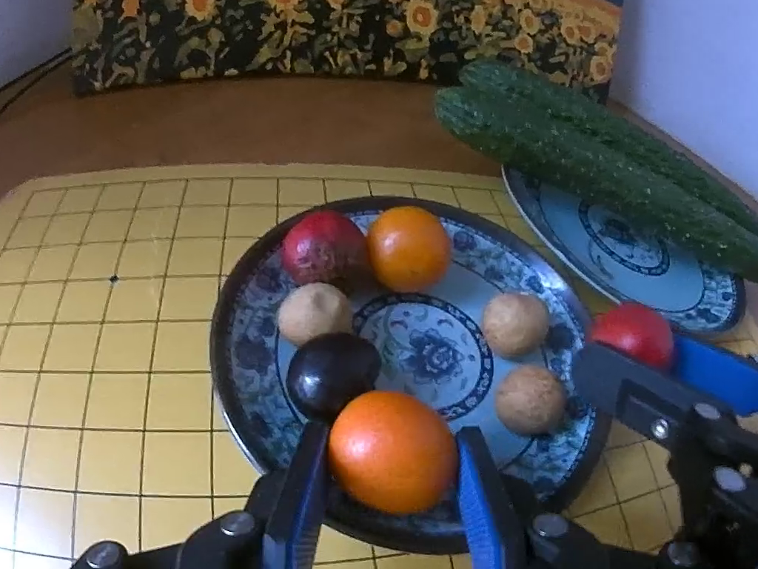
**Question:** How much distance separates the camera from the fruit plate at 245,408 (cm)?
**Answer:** The fruit plate at 245,408 is at a depth of 12.1 cm.

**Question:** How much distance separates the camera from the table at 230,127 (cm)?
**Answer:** The table at 230,127 is at a depth of 23.0 cm.

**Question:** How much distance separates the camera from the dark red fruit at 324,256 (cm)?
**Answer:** The dark red fruit at 324,256 is at a depth of 14.1 cm.

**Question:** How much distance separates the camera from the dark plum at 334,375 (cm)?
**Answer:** The dark plum at 334,375 is at a depth of 11.9 cm.

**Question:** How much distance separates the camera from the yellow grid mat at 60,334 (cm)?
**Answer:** The yellow grid mat at 60,334 is at a depth of 13.2 cm.

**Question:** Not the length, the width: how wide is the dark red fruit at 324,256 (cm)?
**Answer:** From the image, the width of the dark red fruit at 324,256 is estimated at 2.8 cm.

